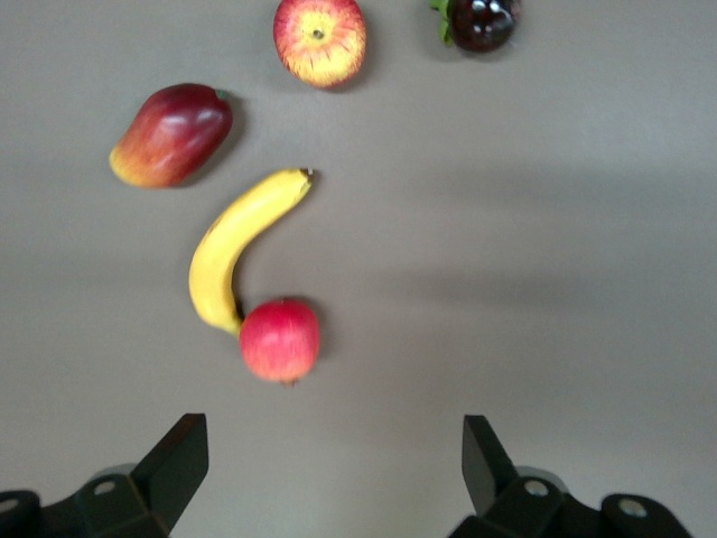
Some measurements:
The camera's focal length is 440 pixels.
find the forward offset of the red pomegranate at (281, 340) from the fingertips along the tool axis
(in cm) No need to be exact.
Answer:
About 23 centimeters
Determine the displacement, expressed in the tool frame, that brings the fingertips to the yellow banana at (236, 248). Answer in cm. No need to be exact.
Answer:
Left by 11 centimeters; up by 6 centimeters; forward by 25 centimeters
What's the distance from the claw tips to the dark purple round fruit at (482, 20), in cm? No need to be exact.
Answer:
About 32 centimeters
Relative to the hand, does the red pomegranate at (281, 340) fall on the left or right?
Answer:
Left
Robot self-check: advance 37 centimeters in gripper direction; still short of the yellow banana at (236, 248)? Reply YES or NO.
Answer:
NO
